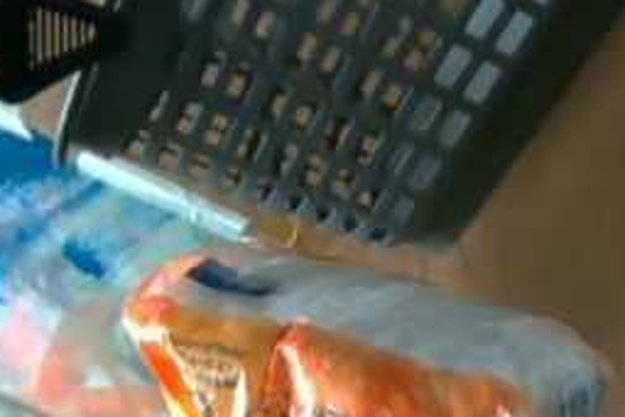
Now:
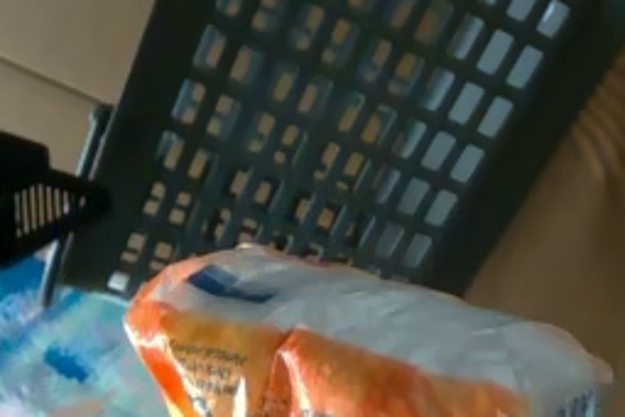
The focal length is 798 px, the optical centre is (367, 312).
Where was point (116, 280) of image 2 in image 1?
[135, 147]
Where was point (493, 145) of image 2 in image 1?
[545, 15]
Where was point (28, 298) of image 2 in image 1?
[47, 186]
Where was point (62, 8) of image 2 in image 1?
out of view
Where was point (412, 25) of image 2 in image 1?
out of view
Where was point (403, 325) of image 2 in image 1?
moved
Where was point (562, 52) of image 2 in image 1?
out of view
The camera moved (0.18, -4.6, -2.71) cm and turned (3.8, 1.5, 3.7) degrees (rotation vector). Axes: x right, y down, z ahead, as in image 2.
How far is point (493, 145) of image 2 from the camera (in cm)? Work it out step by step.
In image 1: (545, 15)
Lens distortion: small
Corrected for the turn = (545, 15) rotated by (-3.8, -1.5, -3.7) degrees = (502, 65)
Disparity in y = 65 - 145 = -80 px
Pixels from centre = 65 - 312 = -247 px
Depth = (focal length · move down - pixels from centre · move ahead) / disparity = (798 · (-4.6) - (-247) · (-2.71)) / (-80) = (-3670.8 - 669.37) / (-80) = -4340.17 / (-80) = 54.3 cm
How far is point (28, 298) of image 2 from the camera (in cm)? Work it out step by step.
In image 1: (47, 186)
Lens distortion: small
Corrected for the turn = (47, 186) rotated by (-3.8, -1.5, -3.7) degrees = (19, 260)
Disparity in y = 260 - 298 = -38 px
Pixels from centre = 260 - 312 = -52 px
Depth = (focal length · move down - pixels from centre · move ahead) / disparity = (798 · (-4.6) - (-52) · (-2.71)) / (-38) = (-3670.8 - 140.92) / (-38) = -3811.72 / (-38) = 100.3 cm
